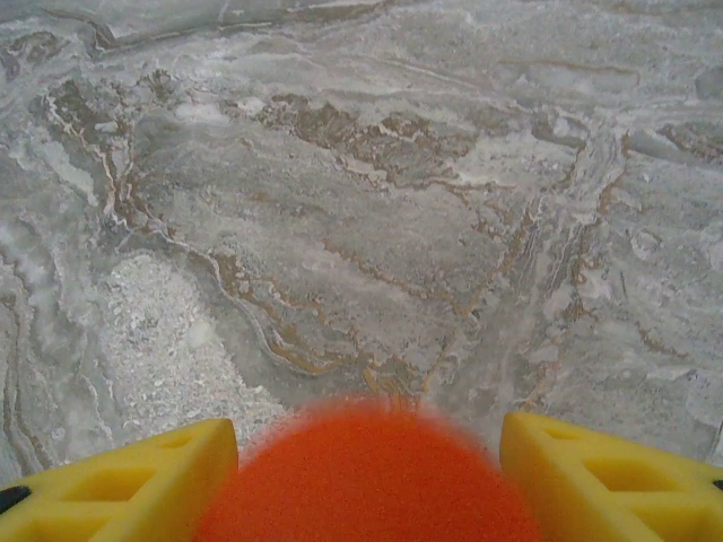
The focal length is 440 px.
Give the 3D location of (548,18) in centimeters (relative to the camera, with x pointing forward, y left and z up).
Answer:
(24.2, -10.3, 14.0)

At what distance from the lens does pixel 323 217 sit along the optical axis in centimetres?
21.3

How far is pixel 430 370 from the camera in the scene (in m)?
0.175

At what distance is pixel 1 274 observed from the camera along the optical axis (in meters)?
0.234

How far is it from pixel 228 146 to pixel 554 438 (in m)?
0.221

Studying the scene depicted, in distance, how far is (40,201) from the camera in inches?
9.91

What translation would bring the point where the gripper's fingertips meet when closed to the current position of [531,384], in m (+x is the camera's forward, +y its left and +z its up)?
(0.073, -0.063, -0.007)

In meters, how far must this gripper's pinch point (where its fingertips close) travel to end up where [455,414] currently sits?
0.083

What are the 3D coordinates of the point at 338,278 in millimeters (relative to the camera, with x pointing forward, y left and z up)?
(198, 11, -3)

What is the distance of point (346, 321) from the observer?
190 millimetres

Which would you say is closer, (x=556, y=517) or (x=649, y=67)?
(x=556, y=517)

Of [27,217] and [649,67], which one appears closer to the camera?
[649,67]

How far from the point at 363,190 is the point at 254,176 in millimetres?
60

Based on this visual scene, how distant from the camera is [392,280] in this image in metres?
0.194

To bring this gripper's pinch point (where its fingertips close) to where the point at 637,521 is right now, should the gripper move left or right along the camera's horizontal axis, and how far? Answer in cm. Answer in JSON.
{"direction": "right", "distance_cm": 3.3}

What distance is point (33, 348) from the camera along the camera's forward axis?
211 millimetres

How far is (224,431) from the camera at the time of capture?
3.43 inches

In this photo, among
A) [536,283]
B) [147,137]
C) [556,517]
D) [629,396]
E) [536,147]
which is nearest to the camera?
[556,517]

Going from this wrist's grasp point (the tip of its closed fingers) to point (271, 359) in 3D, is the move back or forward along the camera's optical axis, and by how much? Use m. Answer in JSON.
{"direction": "forward", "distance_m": 0.095}

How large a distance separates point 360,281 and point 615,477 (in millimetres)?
135

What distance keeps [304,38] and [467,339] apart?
0.209 metres

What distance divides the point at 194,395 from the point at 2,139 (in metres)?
0.230

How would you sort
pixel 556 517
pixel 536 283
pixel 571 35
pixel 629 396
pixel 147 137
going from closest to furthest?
pixel 556 517, pixel 629 396, pixel 536 283, pixel 571 35, pixel 147 137

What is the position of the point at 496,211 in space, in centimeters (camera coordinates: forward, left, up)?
(19.8, -6.0, 2.7)

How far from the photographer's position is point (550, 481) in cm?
7.1

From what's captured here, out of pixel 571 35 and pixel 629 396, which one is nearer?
pixel 629 396

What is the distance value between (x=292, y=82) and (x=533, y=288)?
17.8 cm
